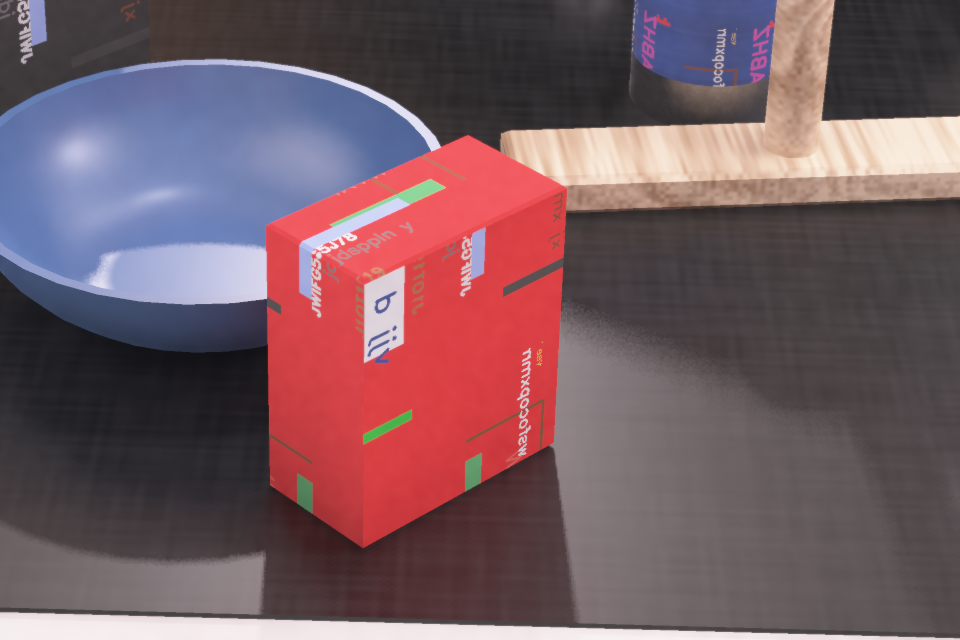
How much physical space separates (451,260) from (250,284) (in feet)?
0.40

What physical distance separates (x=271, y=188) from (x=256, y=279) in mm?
41

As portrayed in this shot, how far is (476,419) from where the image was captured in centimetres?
63.8

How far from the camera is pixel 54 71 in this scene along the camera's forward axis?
783 millimetres

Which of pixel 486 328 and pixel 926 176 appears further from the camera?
pixel 926 176

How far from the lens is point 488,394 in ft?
2.09

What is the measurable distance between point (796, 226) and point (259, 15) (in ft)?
0.65

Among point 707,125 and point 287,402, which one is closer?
point 287,402

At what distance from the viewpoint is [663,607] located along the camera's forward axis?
613mm

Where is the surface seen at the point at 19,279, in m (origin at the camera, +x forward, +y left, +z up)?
(0.668, 0.112, 0.010)

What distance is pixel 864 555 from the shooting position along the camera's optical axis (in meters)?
0.63

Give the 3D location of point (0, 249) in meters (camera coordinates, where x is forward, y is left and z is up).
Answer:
(0.668, 0.117, 0.017)

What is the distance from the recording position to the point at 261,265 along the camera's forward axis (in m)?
0.72

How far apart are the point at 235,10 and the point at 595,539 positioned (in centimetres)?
28.6

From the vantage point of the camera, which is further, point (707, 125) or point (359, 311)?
point (707, 125)

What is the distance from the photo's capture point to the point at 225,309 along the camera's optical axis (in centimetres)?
65.2

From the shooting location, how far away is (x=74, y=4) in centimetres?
77.8

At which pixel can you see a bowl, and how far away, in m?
(180, 190), 0.748 m
